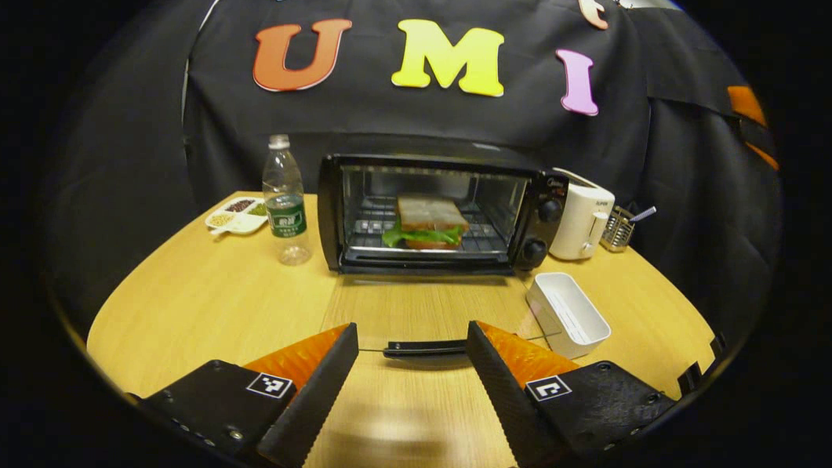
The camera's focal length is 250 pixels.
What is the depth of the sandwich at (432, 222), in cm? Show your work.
True span ≈ 10.3 cm
Endpoints: (395, 220), (468, 225)
Span in pixels = √((468 - 395)² + (225 - 220)²) = 73 px
Depth = focal length · true span / span in pixels = 250 · 10.3 / 73 = 35.3 cm
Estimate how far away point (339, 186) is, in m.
0.285
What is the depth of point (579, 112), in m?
0.634
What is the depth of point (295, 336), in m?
0.233
